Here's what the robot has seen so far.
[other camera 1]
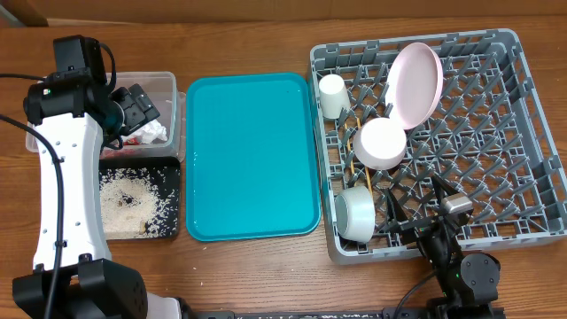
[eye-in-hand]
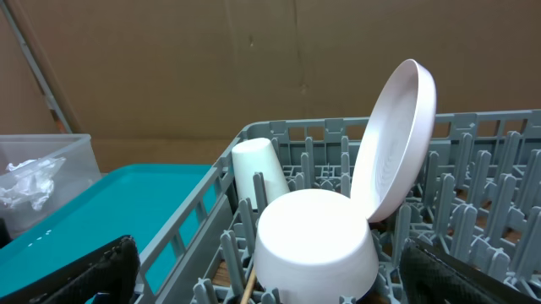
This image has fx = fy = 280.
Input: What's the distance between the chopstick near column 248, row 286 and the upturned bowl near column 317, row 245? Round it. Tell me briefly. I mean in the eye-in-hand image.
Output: Straight line: 10 cm.
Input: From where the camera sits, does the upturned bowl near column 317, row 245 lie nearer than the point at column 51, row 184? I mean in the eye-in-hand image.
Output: Yes
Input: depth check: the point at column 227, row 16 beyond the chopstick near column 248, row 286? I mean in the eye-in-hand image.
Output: Yes
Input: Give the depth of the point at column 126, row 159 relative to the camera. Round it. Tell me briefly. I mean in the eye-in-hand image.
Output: It's 68 cm away.
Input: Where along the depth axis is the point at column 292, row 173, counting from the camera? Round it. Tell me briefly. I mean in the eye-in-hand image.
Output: It's roughly 47 cm from the lens.
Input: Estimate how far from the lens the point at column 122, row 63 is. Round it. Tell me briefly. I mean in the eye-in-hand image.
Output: Around 72 cm.
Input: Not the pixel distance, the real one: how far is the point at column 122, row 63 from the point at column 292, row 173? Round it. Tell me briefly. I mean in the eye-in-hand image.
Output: Approximately 56 cm.
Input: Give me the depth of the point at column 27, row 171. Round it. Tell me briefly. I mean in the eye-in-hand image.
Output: Looks like 44 cm.
